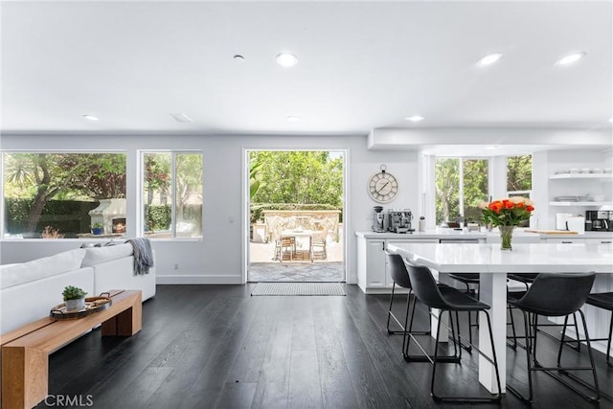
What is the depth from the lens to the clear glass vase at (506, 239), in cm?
280.5
